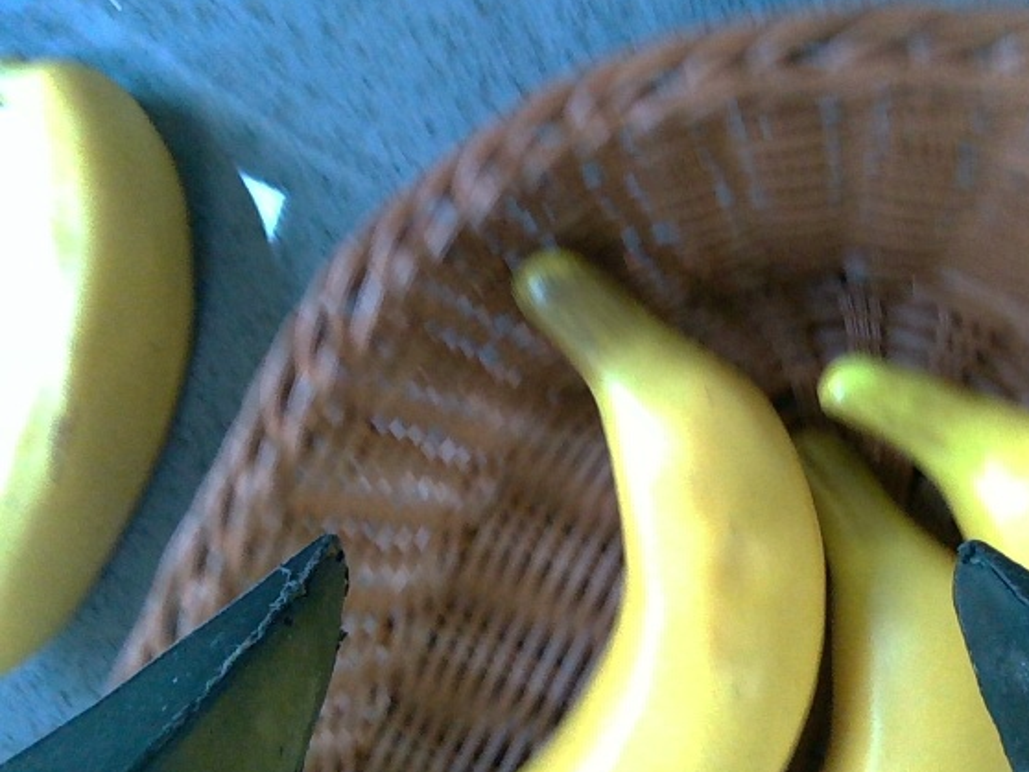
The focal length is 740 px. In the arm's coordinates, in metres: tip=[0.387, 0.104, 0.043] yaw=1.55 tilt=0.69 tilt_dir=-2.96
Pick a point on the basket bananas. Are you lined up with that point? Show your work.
Basket bananas: pixel (710, 590)
Where the gripper would land if it went straight down: (662, 547)
Offset right in the picture ≈ 0.009 m
Offset up in the picture ≈ -0.007 m
Picture right, in the arm's axes = (cos(yaw), sin(yaw)) = (cos(1.55), sin(1.55)) = (0.021, 1.000)
Picture up, in the arm's axes = (-sin(yaw), cos(yaw)) = (-1.000, 0.021)
Move = offset right * picture right + offset up * picture up = 0.009 * (0.021, 1.000) + (-0.007) * (-1.000, 0.021) = (0.007, 0.009) m
Target = tip + move = (0.387, 0.104) + (0.007, 0.009) = (0.394, 0.113) m
Distance to move = sqrt(0.007^2 + 0.009^2) = 0.011 m
Lined up (within 0.02 m)? 0.011 < 0.02, so yes
